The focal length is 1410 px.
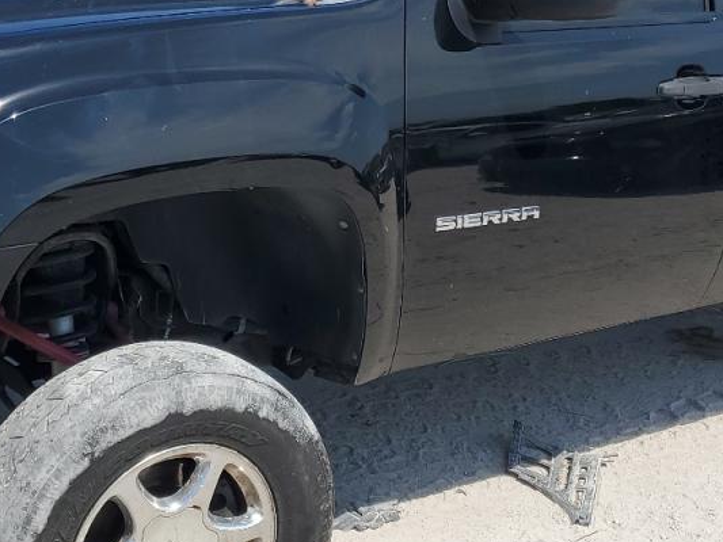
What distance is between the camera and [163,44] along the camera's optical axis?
2833 mm

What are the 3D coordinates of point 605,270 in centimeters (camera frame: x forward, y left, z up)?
(379, -65, 0)

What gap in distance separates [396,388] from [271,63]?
230cm

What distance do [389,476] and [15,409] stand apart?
1.65 m

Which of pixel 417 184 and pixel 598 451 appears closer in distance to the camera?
pixel 417 184

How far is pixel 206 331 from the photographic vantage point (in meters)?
3.65

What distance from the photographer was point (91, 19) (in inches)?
112

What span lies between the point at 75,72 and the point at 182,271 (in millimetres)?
716

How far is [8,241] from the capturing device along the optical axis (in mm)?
2663

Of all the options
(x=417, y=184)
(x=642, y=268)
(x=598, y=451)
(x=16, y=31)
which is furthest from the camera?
(x=598, y=451)

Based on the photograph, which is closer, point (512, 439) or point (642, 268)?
point (642, 268)

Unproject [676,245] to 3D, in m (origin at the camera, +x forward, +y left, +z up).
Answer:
(3.95, -0.88, 0.07)

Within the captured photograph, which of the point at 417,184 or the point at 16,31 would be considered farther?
the point at 417,184

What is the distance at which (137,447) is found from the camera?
284 cm

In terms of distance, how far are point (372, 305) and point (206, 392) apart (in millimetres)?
540

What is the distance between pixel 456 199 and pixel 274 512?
0.85 m

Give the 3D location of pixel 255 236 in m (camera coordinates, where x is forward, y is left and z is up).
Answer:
(3.35, 0.25, 0.08)

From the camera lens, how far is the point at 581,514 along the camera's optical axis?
406cm

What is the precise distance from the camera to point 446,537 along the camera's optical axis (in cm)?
392

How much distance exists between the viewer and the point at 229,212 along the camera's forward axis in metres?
3.31

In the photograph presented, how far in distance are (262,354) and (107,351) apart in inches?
28.9

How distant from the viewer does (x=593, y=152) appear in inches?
143

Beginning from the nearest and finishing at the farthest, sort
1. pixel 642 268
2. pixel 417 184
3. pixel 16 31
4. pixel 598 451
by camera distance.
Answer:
pixel 16 31 → pixel 417 184 → pixel 642 268 → pixel 598 451
